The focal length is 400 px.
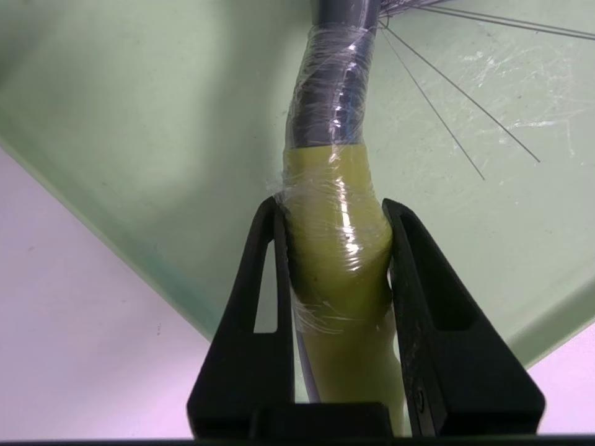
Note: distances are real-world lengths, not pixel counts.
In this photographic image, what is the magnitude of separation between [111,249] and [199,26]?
92 mm

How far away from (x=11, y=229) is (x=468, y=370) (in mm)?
174

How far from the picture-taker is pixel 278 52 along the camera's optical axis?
0.15 metres

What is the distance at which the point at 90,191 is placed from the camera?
0.16 meters

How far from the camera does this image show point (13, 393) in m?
0.18

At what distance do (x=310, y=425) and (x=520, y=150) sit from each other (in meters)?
0.15

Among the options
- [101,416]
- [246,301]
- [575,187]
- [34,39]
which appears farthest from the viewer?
[101,416]

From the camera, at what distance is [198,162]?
15.6cm

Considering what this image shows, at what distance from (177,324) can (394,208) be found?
0.11m

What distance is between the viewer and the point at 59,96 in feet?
0.48

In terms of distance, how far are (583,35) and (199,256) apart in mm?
173

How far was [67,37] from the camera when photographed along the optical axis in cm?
14.3

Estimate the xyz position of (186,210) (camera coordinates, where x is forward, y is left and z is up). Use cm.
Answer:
(16.0, 4.4, 0.5)

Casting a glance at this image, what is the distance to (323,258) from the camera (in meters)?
0.10

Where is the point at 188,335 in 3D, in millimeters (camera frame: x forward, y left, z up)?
(176, 48, -49)

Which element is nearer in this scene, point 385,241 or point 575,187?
point 385,241

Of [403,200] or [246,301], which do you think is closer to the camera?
[246,301]

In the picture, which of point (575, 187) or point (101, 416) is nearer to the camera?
point (575, 187)

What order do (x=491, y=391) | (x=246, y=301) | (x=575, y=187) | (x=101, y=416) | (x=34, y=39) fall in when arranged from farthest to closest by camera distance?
1. (x=101, y=416)
2. (x=575, y=187)
3. (x=34, y=39)
4. (x=246, y=301)
5. (x=491, y=391)

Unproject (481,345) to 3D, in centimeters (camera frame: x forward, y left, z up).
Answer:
(7.2, -3.4, -2.2)

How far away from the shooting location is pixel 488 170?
161mm

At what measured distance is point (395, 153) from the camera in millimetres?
158
